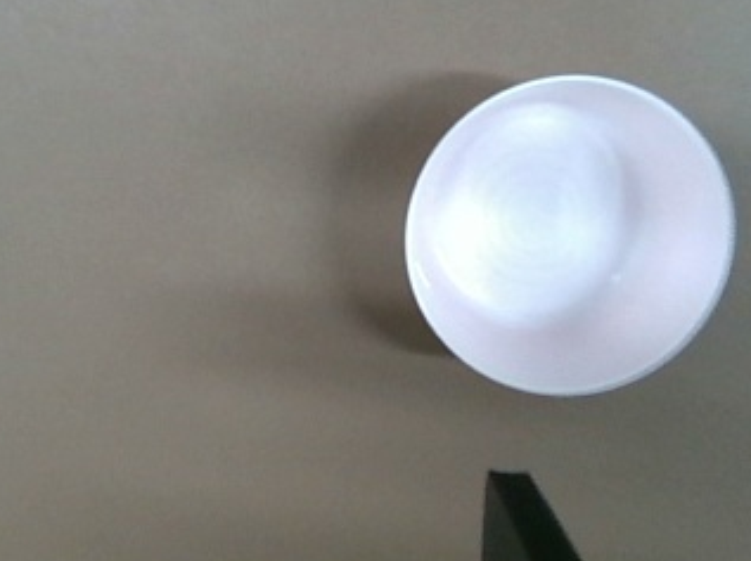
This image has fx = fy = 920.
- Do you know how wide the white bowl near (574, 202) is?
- ~12.2 cm
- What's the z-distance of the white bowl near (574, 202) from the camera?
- ~37.0 cm
